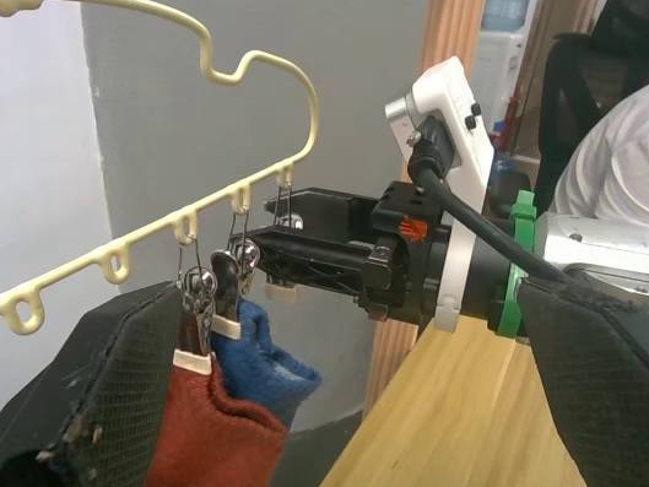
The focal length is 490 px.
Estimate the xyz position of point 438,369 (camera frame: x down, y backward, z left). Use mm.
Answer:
(127, -484, -114)

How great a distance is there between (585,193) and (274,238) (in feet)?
2.959

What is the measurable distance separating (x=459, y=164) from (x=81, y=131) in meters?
0.898

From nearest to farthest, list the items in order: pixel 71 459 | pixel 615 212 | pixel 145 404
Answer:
1. pixel 71 459
2. pixel 145 404
3. pixel 615 212

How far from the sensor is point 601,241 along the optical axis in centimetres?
20.8

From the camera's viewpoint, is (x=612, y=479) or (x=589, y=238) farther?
(x=589, y=238)

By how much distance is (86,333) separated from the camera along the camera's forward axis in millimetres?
73

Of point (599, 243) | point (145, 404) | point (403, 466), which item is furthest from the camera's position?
point (403, 466)

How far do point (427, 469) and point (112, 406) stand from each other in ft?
1.209

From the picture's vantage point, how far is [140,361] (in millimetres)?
76

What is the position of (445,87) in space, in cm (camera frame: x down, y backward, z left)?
(-5.6, -17.4, -4.3)

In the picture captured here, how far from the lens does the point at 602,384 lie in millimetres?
74

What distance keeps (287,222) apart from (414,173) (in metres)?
0.087

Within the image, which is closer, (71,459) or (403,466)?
(71,459)

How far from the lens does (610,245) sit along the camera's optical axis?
20.6cm

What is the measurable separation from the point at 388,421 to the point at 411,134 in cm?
30.6

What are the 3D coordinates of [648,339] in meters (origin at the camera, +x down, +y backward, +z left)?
(0.014, -0.069, -0.046)

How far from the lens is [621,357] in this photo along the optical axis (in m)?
0.070

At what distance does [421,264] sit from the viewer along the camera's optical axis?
0.686ft

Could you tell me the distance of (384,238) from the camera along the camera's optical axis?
0.210 m

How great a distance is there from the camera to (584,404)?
0.260 ft

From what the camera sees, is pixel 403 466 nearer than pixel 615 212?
Yes

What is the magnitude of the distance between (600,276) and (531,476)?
0.258 m
